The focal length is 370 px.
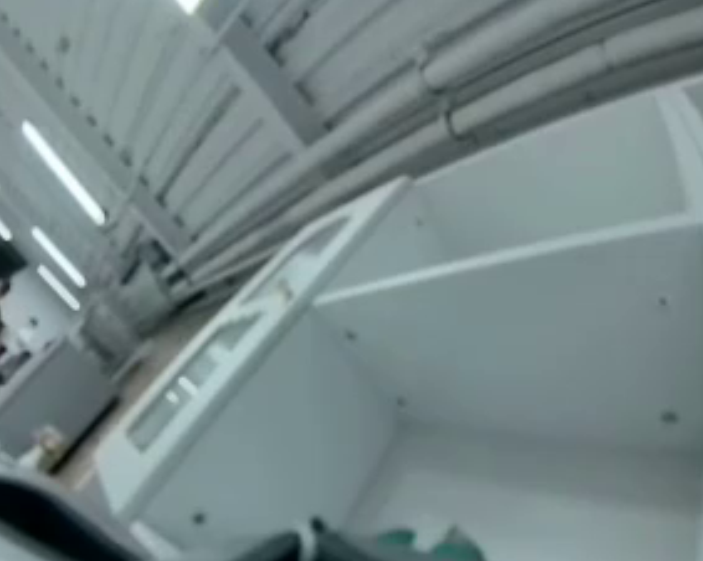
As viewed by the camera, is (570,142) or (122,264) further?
(122,264)

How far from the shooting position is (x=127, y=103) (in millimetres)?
2505

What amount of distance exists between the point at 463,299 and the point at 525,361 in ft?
0.278

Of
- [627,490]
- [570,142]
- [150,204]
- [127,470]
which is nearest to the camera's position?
[627,490]

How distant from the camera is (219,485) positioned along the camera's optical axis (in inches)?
13.14

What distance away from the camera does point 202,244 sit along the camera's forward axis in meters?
2.419

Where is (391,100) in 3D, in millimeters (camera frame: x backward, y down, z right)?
(-1224, -594, 135)

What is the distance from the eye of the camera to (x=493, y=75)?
1135mm

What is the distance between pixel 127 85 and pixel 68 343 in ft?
6.169

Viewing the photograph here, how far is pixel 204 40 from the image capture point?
1568mm

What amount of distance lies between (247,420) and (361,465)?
0.184 meters

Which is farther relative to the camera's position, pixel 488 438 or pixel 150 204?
pixel 150 204

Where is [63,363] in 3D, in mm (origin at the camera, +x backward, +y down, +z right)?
(-1978, 473, -1857)

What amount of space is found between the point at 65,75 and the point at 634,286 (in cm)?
392.9

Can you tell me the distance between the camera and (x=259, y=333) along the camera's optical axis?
424mm

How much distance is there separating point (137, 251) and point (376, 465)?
4.024m

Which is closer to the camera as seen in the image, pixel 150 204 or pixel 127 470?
pixel 127 470

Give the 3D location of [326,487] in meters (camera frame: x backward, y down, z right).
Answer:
(-0.420, 0.257, -0.027)

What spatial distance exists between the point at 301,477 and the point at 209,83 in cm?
232.4

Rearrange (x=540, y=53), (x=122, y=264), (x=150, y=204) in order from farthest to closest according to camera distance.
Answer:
(x=122, y=264)
(x=150, y=204)
(x=540, y=53)

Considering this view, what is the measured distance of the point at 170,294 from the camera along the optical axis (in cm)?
334.6

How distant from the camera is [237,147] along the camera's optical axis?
2.317 m

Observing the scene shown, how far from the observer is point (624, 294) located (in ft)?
0.775
